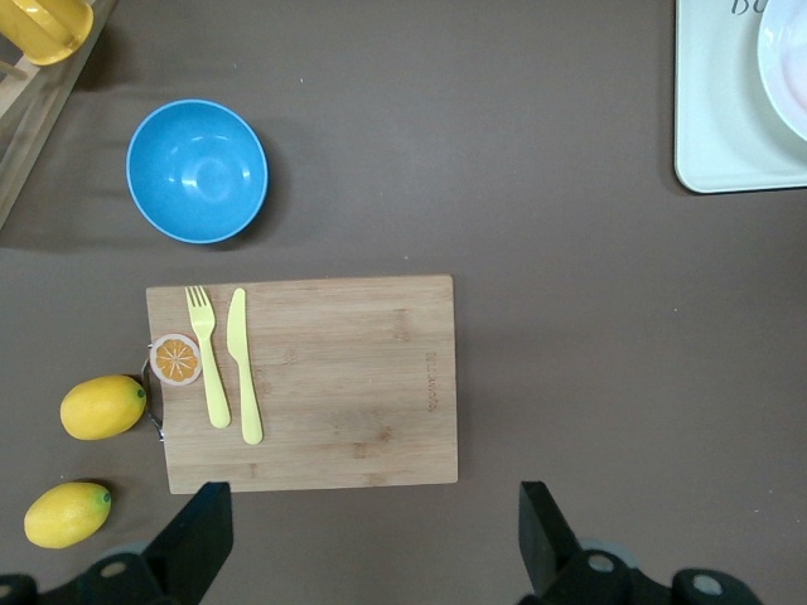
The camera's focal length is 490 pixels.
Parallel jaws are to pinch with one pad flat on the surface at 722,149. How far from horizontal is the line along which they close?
89°
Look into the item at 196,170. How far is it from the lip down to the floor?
0.041 m
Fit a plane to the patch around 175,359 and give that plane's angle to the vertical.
89°
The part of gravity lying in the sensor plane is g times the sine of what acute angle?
7°
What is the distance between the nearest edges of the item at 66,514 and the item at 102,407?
0.065 m
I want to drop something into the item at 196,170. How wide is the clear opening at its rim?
0.125 m
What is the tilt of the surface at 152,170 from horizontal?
51°
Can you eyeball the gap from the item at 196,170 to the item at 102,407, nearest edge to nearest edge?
0.161 m
